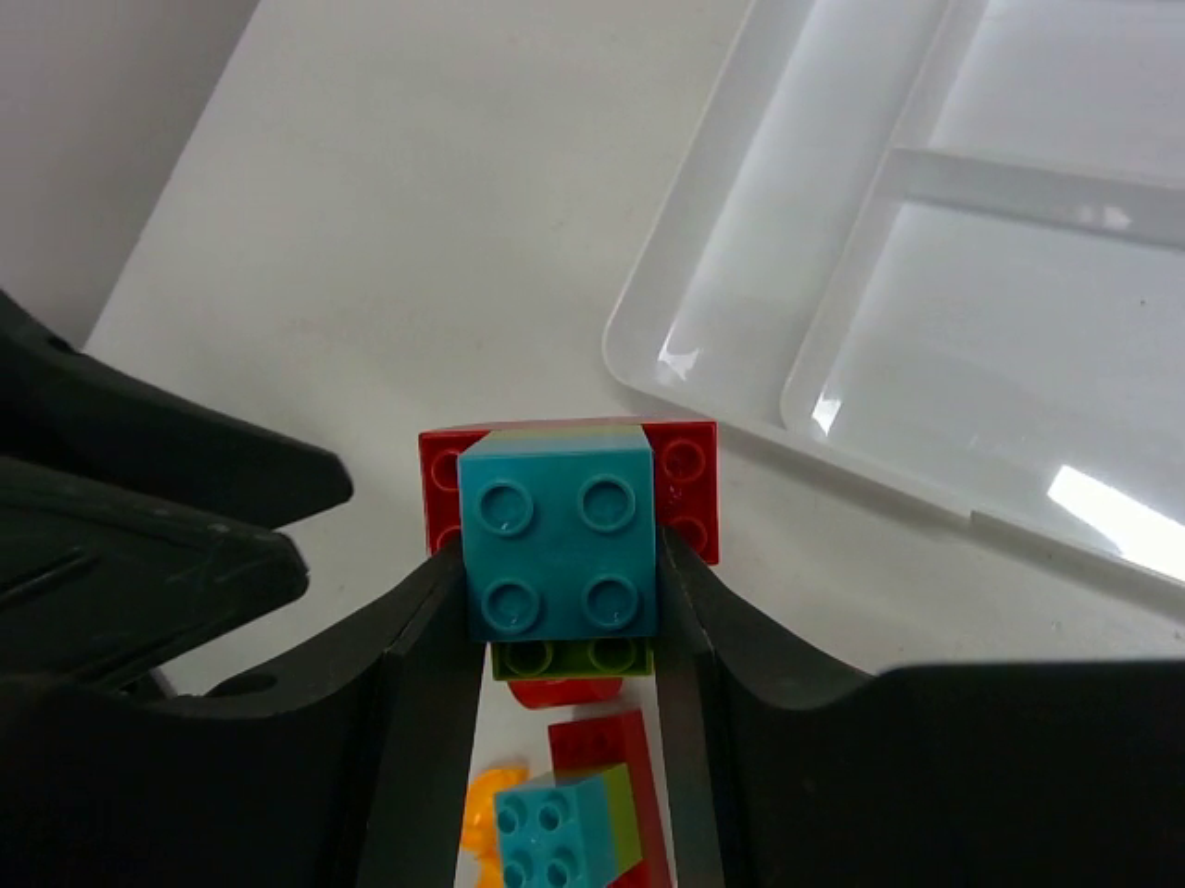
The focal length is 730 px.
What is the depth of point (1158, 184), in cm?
22.3
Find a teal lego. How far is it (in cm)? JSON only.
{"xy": [558, 507], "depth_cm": 11.9}
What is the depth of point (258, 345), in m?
0.43
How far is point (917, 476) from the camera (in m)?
0.24
